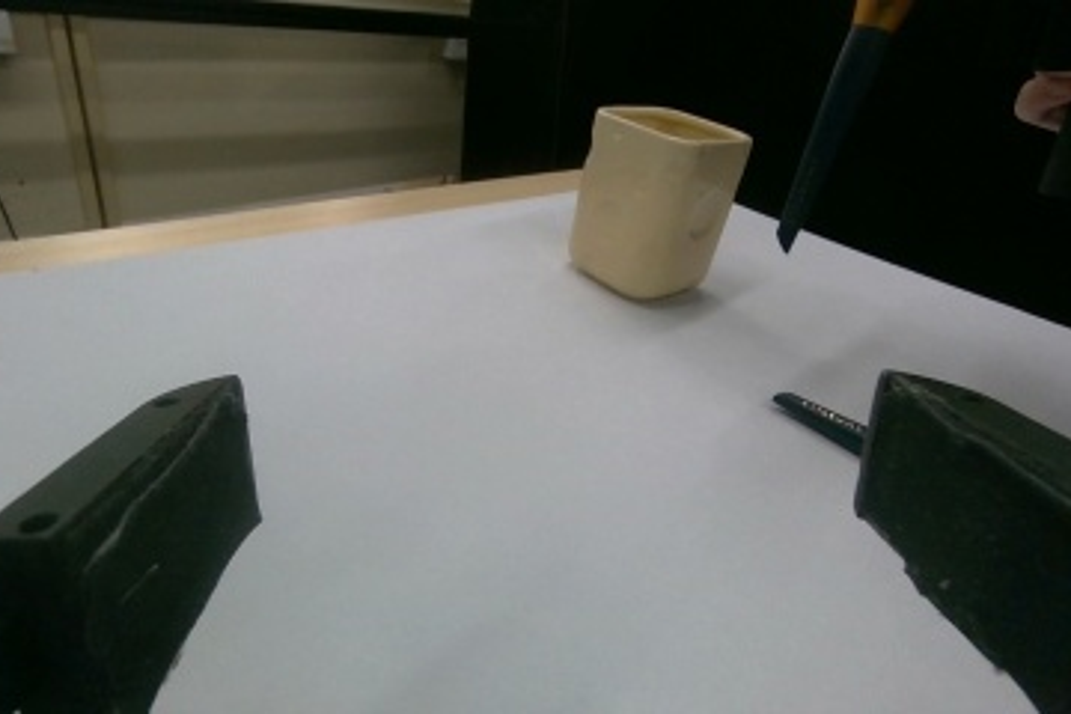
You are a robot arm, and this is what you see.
1. Does the cup measure less than 0.2 m from side to side?
yes
2. Give me a length estimate for the cup. No need to be exact.
0.14 m
